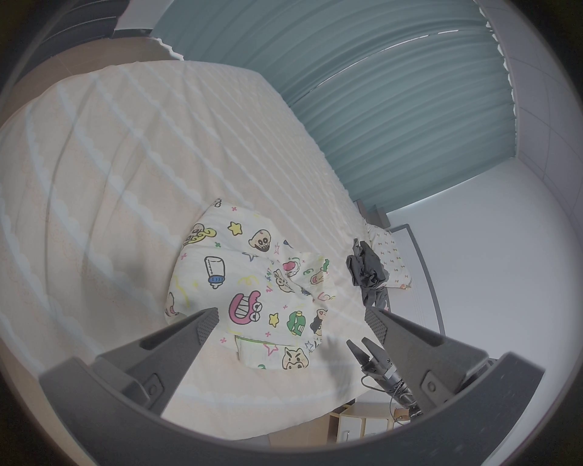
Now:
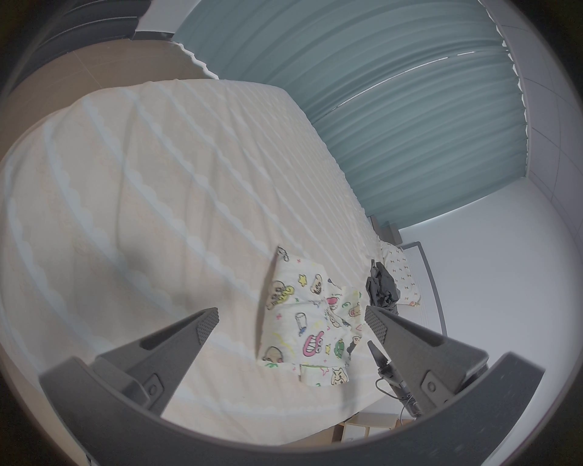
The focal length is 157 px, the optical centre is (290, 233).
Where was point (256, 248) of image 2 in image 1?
[187, 195]
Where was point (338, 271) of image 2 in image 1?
[305, 240]
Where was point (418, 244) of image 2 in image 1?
[407, 226]
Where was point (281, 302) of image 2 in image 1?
[192, 241]
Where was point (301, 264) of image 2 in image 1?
[237, 212]
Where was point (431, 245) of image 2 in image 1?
[421, 230]
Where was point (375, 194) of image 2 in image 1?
[359, 176]
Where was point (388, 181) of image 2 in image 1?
[372, 163]
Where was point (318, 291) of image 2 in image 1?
[263, 248]
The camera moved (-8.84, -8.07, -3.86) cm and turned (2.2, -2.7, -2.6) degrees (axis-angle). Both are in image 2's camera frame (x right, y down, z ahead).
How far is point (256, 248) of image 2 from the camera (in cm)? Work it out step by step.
Same point in image 1: (187, 195)
Lens distortion: too large to triangulate
Estimated depth ≈ 25.8 cm
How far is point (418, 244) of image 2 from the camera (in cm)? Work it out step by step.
Same point in image 1: (407, 226)
Lens distortion: too large to triangulate
Estimated depth ≈ 153.7 cm
